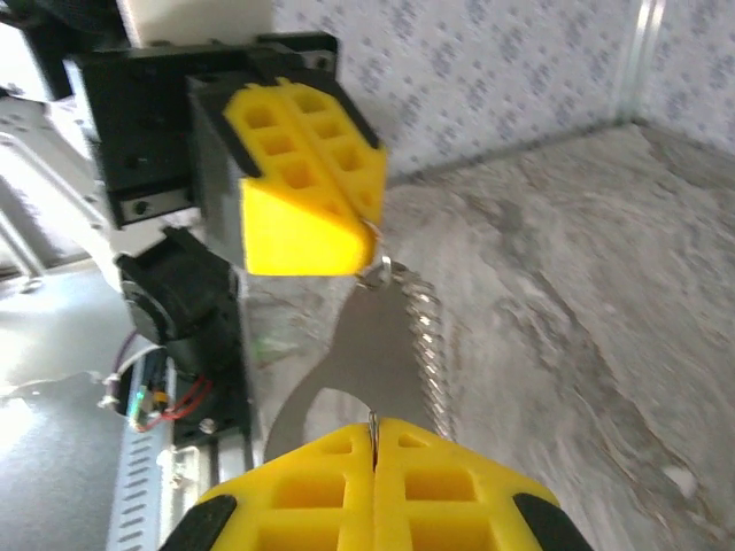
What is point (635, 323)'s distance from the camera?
0.44 meters

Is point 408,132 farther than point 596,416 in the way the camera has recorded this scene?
Yes

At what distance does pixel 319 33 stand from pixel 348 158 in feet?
0.25

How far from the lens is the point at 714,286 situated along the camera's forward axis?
463 millimetres

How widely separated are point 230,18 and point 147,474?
37.6cm

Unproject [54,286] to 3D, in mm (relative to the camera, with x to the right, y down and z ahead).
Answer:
(-444, 15, 627)

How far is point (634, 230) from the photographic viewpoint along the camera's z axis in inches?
21.72

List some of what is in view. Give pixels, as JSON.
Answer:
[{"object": "fine chain", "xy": [427, 333]}, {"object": "keyring", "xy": [374, 256]}]

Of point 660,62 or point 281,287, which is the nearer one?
point 281,287

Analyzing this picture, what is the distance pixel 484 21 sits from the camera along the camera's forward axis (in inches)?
26.16

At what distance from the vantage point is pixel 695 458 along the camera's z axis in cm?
33.3

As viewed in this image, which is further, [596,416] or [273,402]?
[273,402]

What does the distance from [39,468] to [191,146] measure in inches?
15.88

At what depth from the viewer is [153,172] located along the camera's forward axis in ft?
0.52

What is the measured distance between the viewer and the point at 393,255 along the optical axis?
579 mm

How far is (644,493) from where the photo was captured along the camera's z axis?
319mm

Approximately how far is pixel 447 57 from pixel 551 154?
9.07 inches

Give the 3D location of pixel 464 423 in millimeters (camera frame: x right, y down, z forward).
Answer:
(82, 126, 383)
